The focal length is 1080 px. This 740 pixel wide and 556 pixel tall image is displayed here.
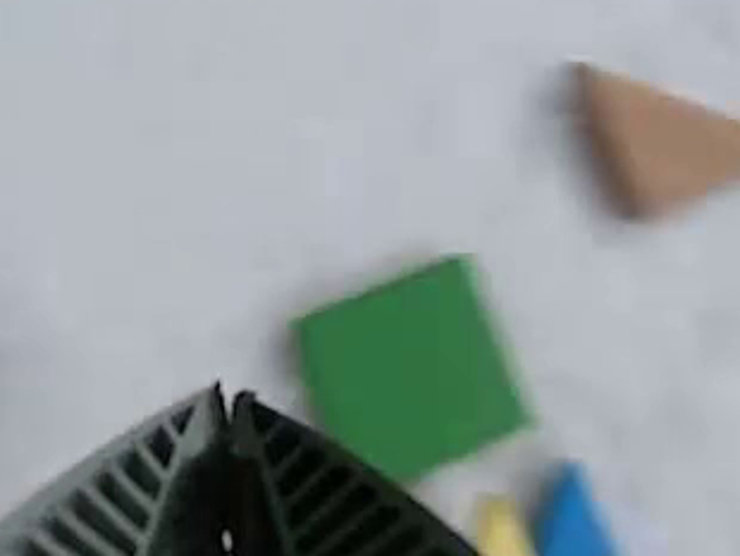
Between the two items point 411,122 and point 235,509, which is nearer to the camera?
point 235,509

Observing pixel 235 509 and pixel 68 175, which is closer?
pixel 235 509

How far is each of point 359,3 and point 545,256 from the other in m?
0.059

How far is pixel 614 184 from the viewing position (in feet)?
0.668

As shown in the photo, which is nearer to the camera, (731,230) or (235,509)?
(235,509)

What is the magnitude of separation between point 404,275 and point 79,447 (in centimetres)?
6.5

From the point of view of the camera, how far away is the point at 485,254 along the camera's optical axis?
0.657ft

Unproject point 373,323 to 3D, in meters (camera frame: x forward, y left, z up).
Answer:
(0.191, -0.001, -0.008)

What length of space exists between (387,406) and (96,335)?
5.4cm

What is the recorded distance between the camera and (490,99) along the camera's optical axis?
0.204m

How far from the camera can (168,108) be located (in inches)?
7.85

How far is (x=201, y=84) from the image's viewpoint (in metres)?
0.201

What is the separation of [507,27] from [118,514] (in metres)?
0.136

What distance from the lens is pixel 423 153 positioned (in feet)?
0.663

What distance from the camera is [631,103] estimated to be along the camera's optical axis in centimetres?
20.3

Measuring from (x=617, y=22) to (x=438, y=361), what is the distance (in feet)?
0.244

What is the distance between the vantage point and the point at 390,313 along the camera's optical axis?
19.1 cm

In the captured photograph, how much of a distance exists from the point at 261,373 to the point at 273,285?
0.016 meters

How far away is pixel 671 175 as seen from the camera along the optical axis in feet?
0.656

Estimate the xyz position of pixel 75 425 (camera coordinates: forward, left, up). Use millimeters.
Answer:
(190, 53, -26)

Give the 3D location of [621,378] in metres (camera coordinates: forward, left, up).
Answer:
(0.199, -0.045, -0.018)
